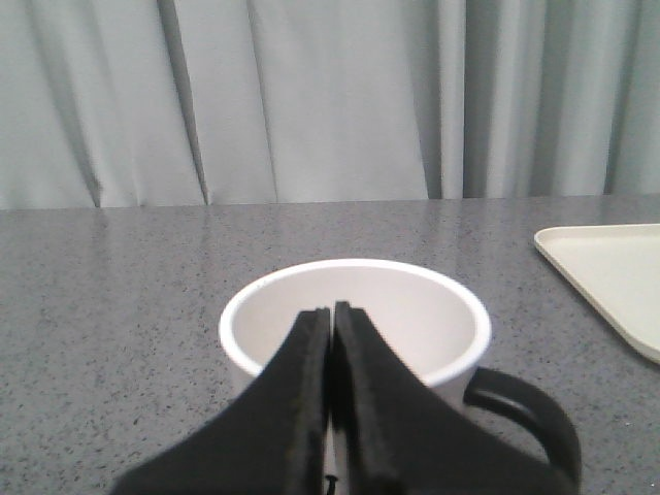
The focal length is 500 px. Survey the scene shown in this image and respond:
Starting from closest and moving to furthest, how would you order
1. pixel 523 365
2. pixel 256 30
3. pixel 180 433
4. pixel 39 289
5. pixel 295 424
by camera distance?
pixel 295 424, pixel 180 433, pixel 523 365, pixel 39 289, pixel 256 30

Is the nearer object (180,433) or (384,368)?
(384,368)

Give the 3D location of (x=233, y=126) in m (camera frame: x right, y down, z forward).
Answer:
(-0.114, -0.115, 0.594)

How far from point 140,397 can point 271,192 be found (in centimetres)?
37.9

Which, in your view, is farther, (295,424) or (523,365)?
(523,365)

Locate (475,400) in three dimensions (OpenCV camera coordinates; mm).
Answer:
(43, 53, 153)

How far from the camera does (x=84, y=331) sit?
13.68 inches

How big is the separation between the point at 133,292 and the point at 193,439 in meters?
0.367

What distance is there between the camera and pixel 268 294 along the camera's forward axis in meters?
0.207

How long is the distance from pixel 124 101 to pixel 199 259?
237mm

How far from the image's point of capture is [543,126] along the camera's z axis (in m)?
0.634

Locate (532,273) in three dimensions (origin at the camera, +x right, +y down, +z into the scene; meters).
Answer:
(0.163, 0.040, 0.411)

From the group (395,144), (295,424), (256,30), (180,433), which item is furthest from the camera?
(395,144)

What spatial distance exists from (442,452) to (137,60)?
58.8cm

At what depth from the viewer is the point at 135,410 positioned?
266mm

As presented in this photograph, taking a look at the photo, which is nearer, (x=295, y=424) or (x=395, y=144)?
(x=295, y=424)

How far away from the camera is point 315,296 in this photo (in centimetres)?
22.3

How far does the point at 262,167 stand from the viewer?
61.6cm

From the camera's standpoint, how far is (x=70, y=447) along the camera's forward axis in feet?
0.798

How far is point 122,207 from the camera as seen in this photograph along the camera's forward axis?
2.091 feet

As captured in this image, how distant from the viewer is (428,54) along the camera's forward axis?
1.926 feet

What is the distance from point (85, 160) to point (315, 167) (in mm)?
283

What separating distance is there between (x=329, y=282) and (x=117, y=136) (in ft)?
1.570
